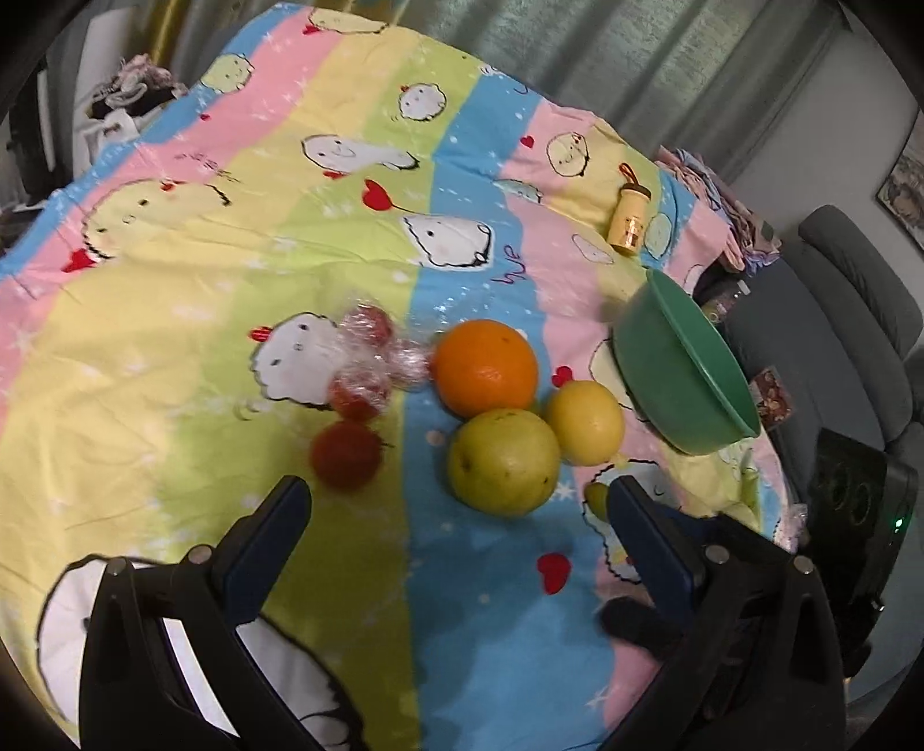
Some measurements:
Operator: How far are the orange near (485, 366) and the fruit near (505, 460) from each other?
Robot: 5.8 cm
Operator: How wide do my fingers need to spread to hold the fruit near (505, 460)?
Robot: 5.4 cm
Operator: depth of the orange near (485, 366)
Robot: 19.3 cm
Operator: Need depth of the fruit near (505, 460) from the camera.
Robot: 15.5 cm
